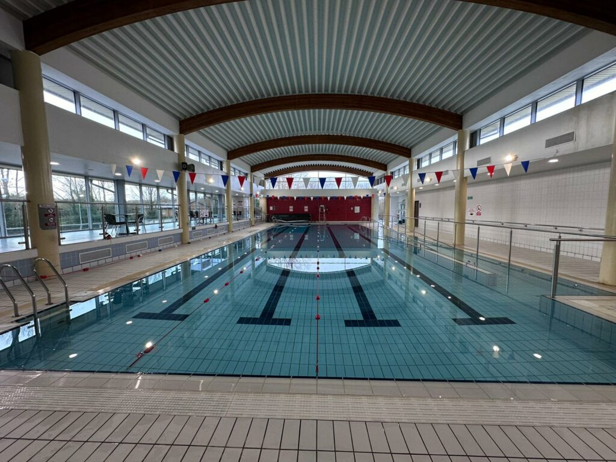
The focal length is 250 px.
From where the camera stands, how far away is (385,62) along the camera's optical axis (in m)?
5.61

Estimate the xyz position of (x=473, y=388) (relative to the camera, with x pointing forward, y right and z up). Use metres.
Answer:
(1.67, 1.08, -1.03)

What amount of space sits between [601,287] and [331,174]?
1890cm

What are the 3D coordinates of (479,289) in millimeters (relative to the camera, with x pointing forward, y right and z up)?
(3803, 2565, -876)

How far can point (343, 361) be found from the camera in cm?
207

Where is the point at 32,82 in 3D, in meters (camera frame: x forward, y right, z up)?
(3.94, -4.26, 2.29)

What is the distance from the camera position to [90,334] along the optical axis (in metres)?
2.52

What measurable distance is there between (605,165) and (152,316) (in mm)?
8533

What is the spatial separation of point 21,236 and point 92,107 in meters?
3.12

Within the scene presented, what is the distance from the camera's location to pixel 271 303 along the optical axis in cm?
341

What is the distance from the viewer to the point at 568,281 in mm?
4012

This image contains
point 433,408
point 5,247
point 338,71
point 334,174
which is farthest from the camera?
point 334,174

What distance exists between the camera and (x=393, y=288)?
3980 mm

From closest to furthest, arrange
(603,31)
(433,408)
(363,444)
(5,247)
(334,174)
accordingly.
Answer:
(363,444), (433,408), (603,31), (5,247), (334,174)

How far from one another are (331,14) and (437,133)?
638 cm

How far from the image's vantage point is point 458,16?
414 centimetres

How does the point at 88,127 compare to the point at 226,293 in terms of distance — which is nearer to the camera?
the point at 226,293

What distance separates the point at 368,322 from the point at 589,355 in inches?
70.7

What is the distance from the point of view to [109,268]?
509 cm

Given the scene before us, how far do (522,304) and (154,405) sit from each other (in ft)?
13.0

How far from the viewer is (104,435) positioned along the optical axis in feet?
4.21

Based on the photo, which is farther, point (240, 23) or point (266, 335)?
point (240, 23)

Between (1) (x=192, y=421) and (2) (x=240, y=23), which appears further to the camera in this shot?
(2) (x=240, y=23)
